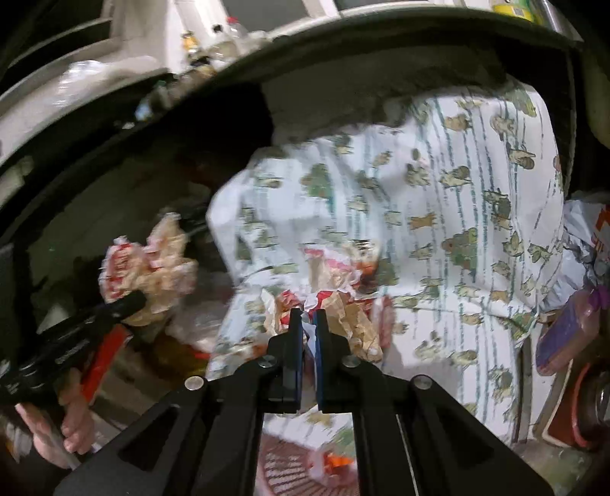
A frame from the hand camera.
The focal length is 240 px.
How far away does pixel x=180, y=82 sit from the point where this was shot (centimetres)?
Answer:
41.6 centimetres.
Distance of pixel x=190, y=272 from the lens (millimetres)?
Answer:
211 millimetres.
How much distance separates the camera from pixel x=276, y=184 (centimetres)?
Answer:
45.0 centimetres.
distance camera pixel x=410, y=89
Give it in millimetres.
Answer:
380 millimetres.
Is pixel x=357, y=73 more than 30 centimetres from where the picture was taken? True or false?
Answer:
True.
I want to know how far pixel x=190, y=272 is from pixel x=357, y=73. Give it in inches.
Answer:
24.2 inches.
